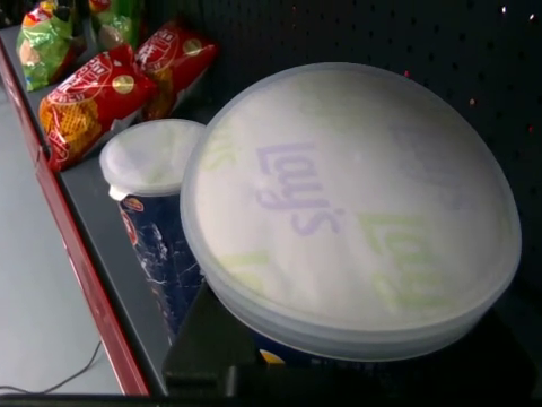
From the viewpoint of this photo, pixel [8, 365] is 1.358 m away.
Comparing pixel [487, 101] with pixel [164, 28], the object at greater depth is pixel [164, 28].
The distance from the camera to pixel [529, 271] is 0.322 m.
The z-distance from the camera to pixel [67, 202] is 0.525 m.
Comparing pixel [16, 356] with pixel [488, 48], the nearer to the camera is pixel [488, 48].
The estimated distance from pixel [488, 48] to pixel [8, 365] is 1.688 m.
